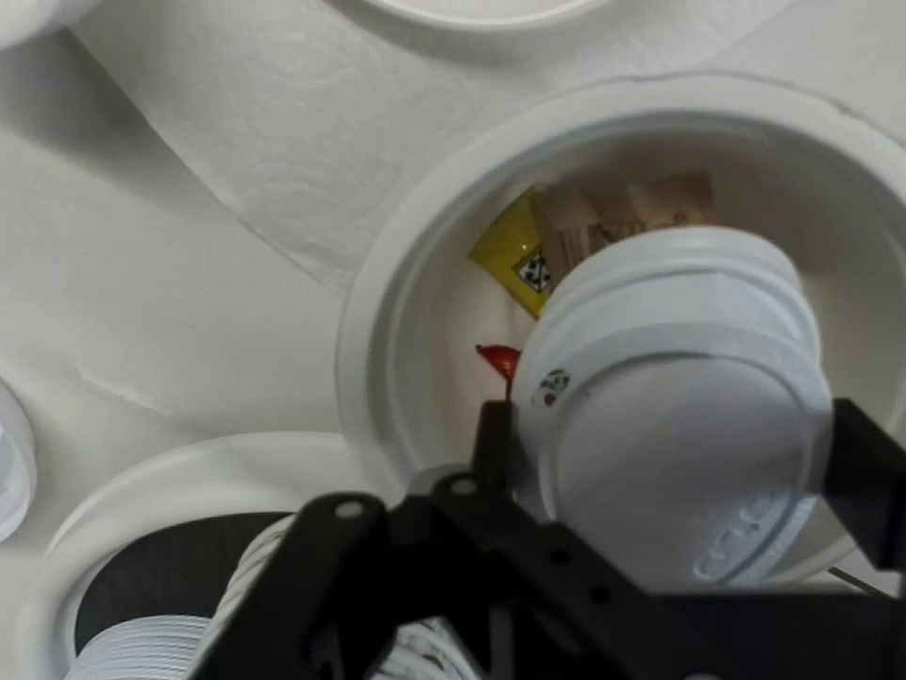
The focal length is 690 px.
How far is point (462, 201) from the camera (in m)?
0.147
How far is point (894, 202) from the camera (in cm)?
14.8
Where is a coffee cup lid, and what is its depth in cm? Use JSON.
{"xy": [685, 453], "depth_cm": 15.0}
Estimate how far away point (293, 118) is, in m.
0.176
